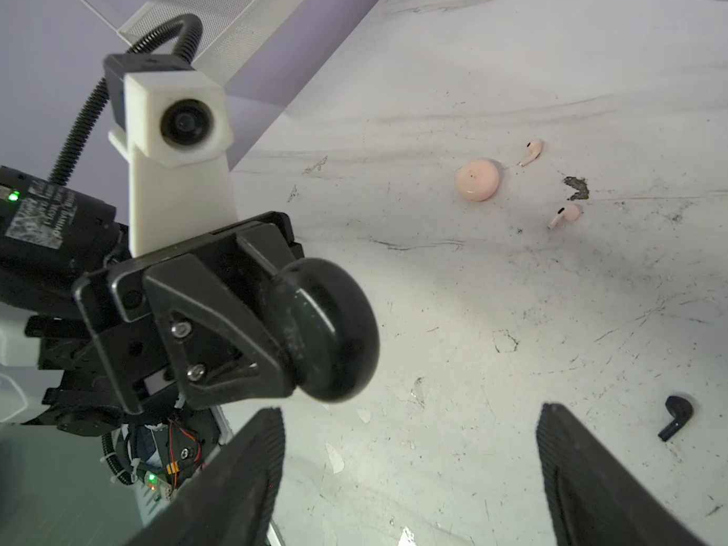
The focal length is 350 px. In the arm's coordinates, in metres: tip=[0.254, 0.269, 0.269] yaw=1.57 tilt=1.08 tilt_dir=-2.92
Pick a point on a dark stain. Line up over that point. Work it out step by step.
Dark stain: pixel (574, 182)
Going straight down, the gripper lands at: (523, 457)
Offset right in the picture: about 0.094 m
Offset up in the picture: about 0.233 m
Picture right, in the arm's axes = (cos(yaw), sin(yaw)) = (cos(1.57), sin(1.57)) = (0.001, 1.000)
Picture up, in the arm's axes = (-sin(yaw), cos(yaw)) = (-1.000, 0.001)
Move = offset right * picture right + offset up * picture up = 0.094 * (0.001, 1.000) + 0.233 * (-1.000, 0.001) = (-0.233, 0.094) m
Target = tip + move = (0.254, 0.269) + (-0.233, 0.094) = (0.021, 0.363) m
Distance to move = sqrt((-0.233)^2 + 0.094^2) = 0.251 m
Lined up before moving (within 0.02 m)? 0.251 >= 0.02, so no
